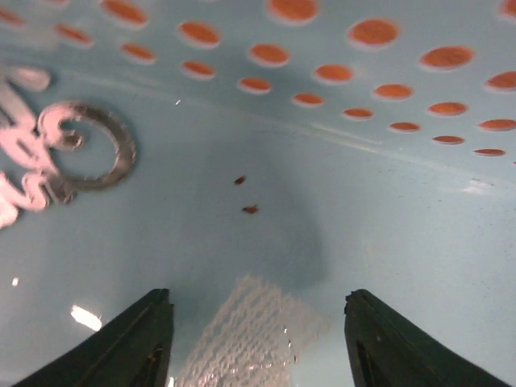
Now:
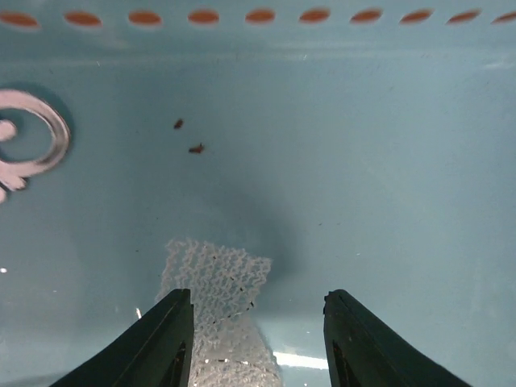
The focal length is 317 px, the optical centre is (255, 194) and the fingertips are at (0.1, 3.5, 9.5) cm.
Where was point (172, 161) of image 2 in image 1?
[223, 215]
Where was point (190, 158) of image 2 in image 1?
[242, 216]
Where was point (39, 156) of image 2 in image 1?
[95, 174]
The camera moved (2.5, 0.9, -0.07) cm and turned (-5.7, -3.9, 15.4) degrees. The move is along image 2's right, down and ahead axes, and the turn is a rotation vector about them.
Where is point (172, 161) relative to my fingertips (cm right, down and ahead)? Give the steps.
Match in image 1: (223, 215)
Lens distortion: small
Corrected for the turn = (223, 215) rotated by (5.7, 3.9, -15.4) degrees = (247, 189)
Shift in x = 247 - 172 = 75 px
Pixels from centre = 247 - 255 = -8 px
Depth = (focal length · move right - pixels from centre · move ahead) / shift = (317 · 2.5 - (-8) · (-0.07)) / 75 = (792.5 - 0.56) / 75 = 791.94 / 75 = 10.6 cm
Right of the camera = (x - centre x) · depth / focal length = (172 - 255) · 10.6 / 317 = -2.8 cm
Down from the camera = (y - centre y) · depth / focal length = (161 - 194) · 10.6 / 317 = -1.1 cm
Offset = (right, down, depth) - fingertips = (-2.8, -1.1, 10.6) - (0.1, 3.5, 9.5) = (-2.9, -4.6, 1.1) cm
Between the fingers? no
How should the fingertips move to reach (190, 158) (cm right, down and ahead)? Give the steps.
Match in image 1: (242, 216)
Lens distortion: small
Corrected for the turn = (242, 216) rotated by (5.7, 3.9, -15.4) degrees = (265, 185)
Shift in x = 265 - 190 = 75 px
Pixels from centre = 265 - 255 = 10 px
Depth = (focal length · move right - pixels from centre · move ahead) / shift = (317 · 2.5 - 10 · (-0.07)) / 75 = (792.5 - (-0.7)) / 75 = 793.2 / 75 = 10.6 cm
Right of the camera = (x - centre x) · depth / focal length = (190 - 255) · 10.6 / 317 = -2.2 cm
Down from the camera = (y - centre y) · depth / focal length = (158 - 194) · 10.6 / 317 = -1.2 cm
Offset = (right, down, depth) - fingertips = (-2.2, -1.2, 10.6) - (0.1, 3.5, 9.5) = (-2.3, -4.7, 1.1) cm
Between the fingers? no
